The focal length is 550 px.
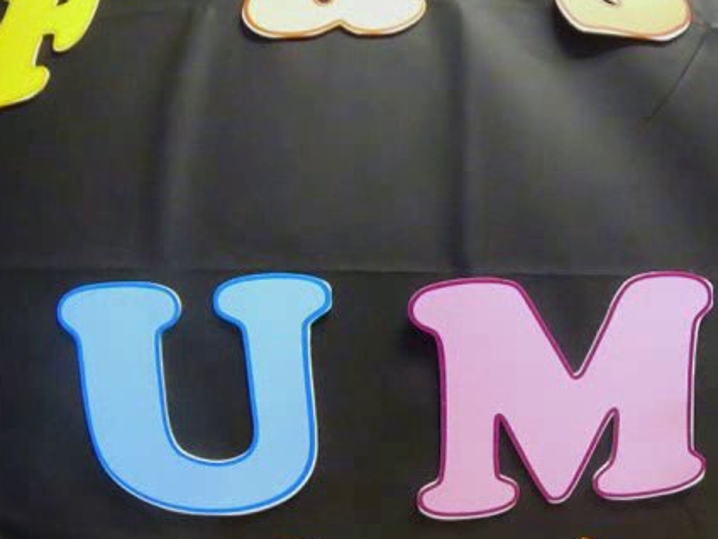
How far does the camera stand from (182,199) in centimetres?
58.8

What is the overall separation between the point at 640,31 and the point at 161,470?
0.821 metres

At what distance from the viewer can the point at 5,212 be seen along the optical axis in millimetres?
613

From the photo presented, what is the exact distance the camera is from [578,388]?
21.09 inches

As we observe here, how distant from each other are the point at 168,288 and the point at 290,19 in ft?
1.243

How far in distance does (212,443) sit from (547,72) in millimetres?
605

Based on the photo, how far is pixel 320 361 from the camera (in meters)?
0.570

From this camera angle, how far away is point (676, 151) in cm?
53.4

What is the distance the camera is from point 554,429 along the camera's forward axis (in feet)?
1.761

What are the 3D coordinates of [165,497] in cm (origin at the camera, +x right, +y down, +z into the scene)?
(-24.5, 30.3, 57.6)

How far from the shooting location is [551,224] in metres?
0.547

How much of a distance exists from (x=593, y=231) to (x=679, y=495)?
1.263 ft

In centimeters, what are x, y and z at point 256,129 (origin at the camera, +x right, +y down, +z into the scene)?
(-11.8, -17.7, 58.4)

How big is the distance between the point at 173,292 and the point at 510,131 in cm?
41.5

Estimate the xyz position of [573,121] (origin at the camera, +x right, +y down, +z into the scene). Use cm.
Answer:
(22.8, -18.9, 54.2)

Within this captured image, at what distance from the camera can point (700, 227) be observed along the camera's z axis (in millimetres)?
533

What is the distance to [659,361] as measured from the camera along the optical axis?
52.9 cm

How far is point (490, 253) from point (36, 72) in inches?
26.31
